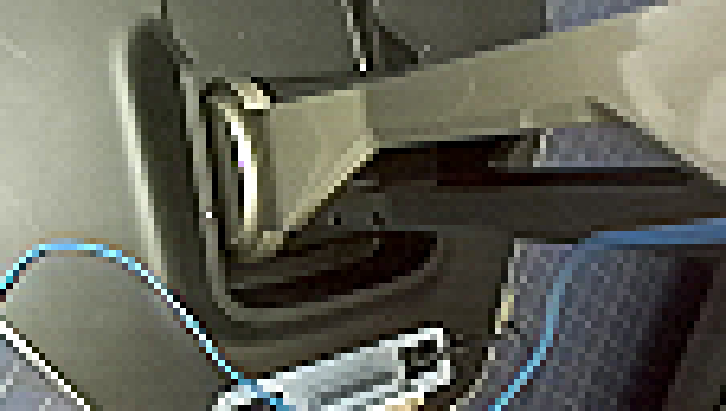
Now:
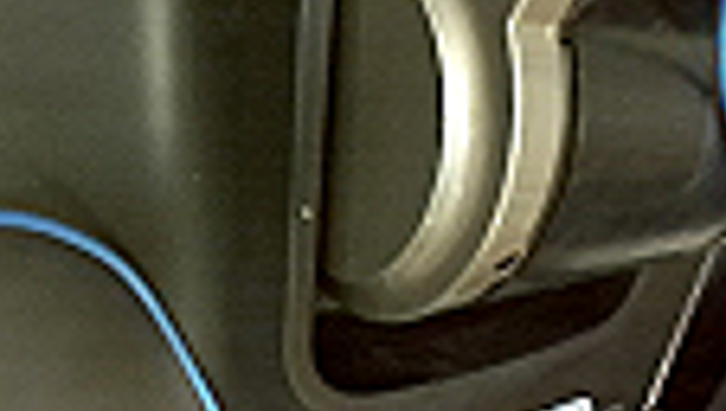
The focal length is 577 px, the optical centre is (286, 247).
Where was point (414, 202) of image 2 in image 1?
[242, 198]
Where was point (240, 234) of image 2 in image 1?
[183, 233]
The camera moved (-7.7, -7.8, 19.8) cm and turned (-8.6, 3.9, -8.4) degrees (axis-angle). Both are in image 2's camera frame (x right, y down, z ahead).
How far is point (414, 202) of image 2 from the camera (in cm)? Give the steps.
Match in image 1: (242, 198)
Lens distortion: small
With the camera's turn undone = (242, 198) rotated by (8.6, -3.9, 8.4) degrees = (215, 99)
Parallax in x = 215 − 414 = -199 px
Pixels from centre = 215 − 286 = -71 px
Depth = (focal length × move right − pixels from centre × move ahead) ÷ parallax = (577 × (-7.7) − (-71) × 19.8) ÷ (-199) = (-4442.9 − (-1405.8)) ÷ (-199) = -3037.1 ÷ (-199) = 15.3 cm
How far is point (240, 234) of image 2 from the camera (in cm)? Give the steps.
Match in image 1: (183, 233)
Lens distortion: small
With the camera's turn undone = (183, 233) rotated by (8.6, -3.9, 8.4) degrees = (150, 126)
Parallax in y = 126 − 234 = -108 px
Pixels from centre = 126 − 247 = -121 px
Depth = (focal length × move down − pixels from centre × move ahead) ÷ parallax = (577 × (-7.8) − (-121) × 19.8) ÷ (-108) = (-4500.6 − (-2395.8)) ÷ (-108) = -2104.8 ÷ (-108) = 19.5 cm
